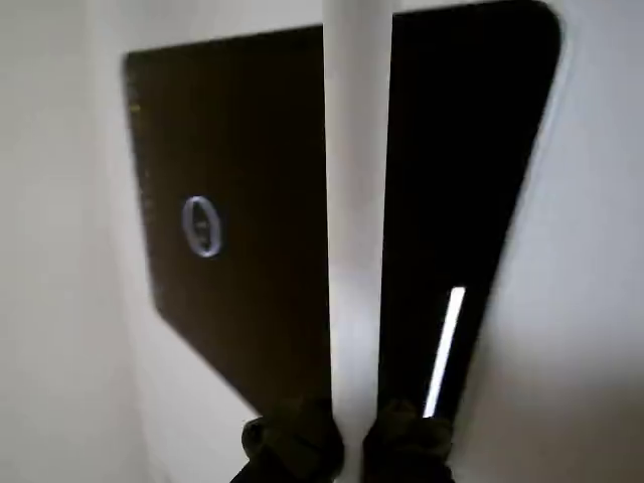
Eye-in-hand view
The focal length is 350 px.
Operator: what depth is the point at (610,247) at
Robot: I'd estimate 7.2 cm.
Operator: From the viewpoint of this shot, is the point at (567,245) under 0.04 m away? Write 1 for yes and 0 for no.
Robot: 0
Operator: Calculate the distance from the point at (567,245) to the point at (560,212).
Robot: roughly 0.7 cm
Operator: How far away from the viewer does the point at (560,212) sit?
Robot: That's 7.6 cm.
